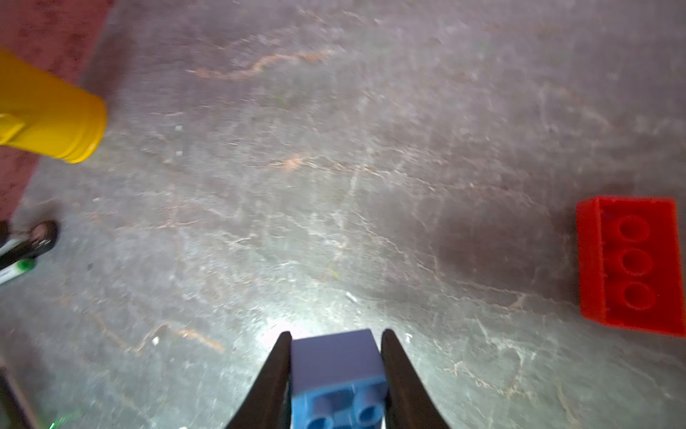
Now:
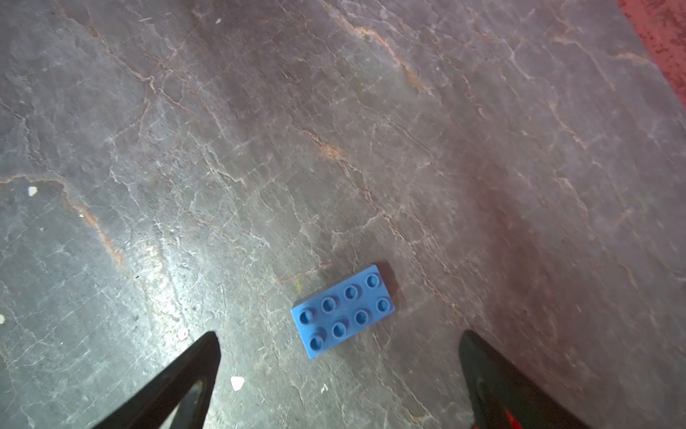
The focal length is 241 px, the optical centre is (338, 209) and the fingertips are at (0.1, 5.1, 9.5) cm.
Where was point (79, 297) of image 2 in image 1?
[213, 387]
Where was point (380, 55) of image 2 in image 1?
[279, 66]
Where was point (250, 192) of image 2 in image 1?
[262, 237]
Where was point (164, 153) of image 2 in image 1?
[201, 258]
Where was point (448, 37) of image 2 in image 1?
[315, 2]
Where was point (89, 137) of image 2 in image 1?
[162, 285]
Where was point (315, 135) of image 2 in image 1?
[275, 162]
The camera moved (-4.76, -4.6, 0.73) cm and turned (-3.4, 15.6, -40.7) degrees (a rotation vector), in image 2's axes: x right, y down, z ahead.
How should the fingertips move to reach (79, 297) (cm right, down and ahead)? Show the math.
Match in image 1: (213, 387)
Lens distortion: small, but non-square pixels can throw off triangulation
Depth ≈ 16.1 cm
Right of the camera ≈ -17.4 cm
Down from the camera ≈ 5.5 cm
From the fingertips = (right, down, depth) - fingertips = (-17.4, 5.5, 16.1) - (0.1, 5.1, 9.5) = (-17.5, 0.4, 6.6) cm
Is that point where the fingertips would close? no
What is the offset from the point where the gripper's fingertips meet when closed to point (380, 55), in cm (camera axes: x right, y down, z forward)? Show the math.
Match in image 1: (279, 66)
Lens distortion: small, but non-square pixels can throw off triangulation
Depth ≈ 21.4 cm
Right of the camera ≈ 3.7 cm
Down from the camera ≈ -12.8 cm
From the fingertips = (right, down, depth) - fingertips = (3.7, -12.8, 21.4) - (0.1, 5.1, 9.5) = (3.6, -17.9, 11.9) cm
Is that point where the fingertips would close? no
